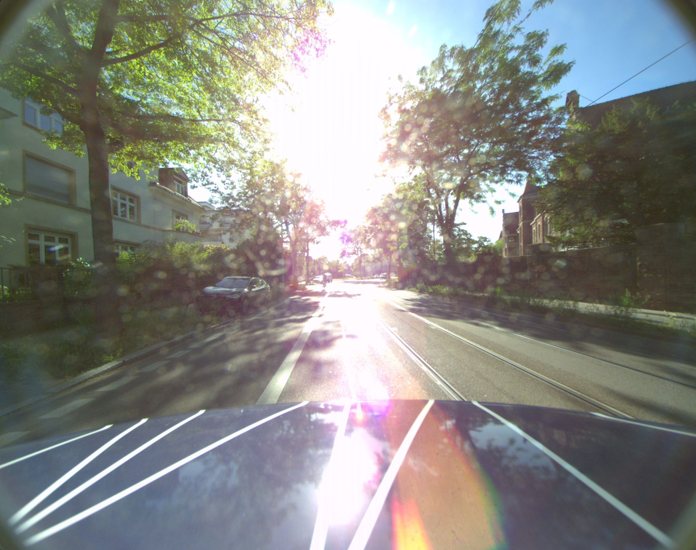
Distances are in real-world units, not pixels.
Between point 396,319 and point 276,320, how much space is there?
15.1 feet

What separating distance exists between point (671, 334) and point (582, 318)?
2443 mm

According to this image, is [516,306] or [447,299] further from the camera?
[447,299]

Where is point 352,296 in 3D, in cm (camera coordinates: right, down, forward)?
(28, 140, 1848)

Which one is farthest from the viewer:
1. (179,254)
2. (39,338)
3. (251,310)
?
(179,254)

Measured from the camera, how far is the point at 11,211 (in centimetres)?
996

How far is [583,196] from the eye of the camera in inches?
513

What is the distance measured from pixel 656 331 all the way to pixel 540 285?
23.4 ft

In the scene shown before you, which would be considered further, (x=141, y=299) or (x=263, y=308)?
(x=263, y=308)

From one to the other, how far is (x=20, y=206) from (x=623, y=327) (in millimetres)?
21585

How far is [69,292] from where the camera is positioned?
25.6 feet

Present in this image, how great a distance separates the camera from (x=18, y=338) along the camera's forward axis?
628 cm

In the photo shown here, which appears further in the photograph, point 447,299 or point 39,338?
point 447,299

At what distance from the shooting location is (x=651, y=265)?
26.2 ft

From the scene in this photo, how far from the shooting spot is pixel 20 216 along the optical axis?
1026 centimetres

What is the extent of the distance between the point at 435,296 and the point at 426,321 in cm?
889

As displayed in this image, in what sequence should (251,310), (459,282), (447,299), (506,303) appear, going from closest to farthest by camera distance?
(506,303)
(251,310)
(447,299)
(459,282)

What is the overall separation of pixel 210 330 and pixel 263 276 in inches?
789

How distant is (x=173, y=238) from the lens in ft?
61.5

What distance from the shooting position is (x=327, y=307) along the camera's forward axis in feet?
41.8

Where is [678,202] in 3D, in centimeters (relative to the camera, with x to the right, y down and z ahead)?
(1520, -346, 1127)

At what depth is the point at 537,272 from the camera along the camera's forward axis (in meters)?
12.6

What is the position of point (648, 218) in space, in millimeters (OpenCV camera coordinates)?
(15330, -3013, 12529)
